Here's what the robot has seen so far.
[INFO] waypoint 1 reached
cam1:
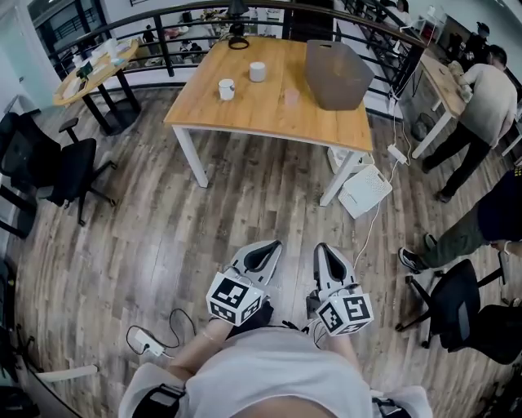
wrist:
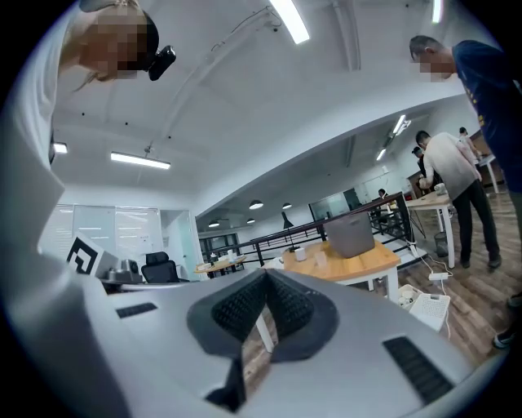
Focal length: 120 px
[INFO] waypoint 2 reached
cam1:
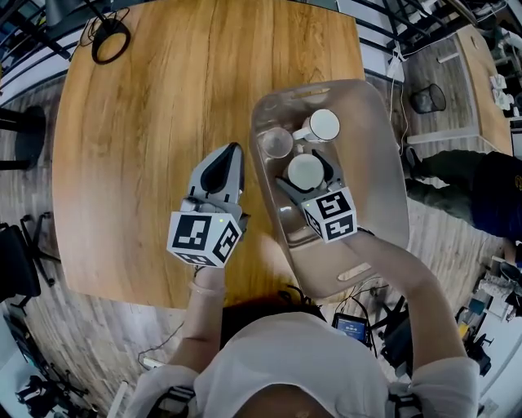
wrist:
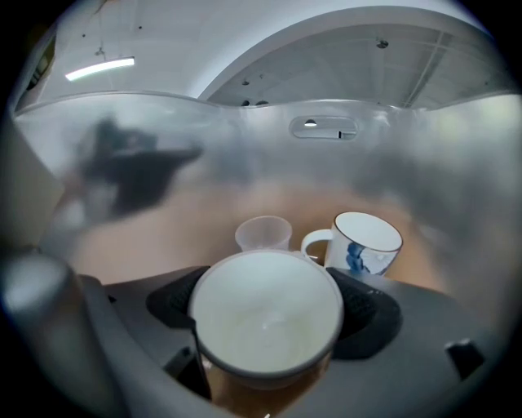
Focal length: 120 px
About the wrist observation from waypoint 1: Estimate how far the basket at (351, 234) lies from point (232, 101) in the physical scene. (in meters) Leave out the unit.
3.07
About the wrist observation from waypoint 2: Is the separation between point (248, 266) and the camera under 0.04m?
No
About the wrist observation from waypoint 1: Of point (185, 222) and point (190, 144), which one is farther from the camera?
point (185, 222)
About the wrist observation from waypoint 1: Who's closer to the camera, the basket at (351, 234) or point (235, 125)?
basket at (351, 234)
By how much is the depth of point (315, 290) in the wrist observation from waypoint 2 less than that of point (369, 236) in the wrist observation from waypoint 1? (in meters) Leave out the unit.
0.55
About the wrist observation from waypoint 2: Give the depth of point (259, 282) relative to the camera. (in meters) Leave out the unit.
0.08
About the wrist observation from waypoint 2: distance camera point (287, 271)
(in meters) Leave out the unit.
0.08
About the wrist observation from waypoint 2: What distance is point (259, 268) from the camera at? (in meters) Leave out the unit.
0.09
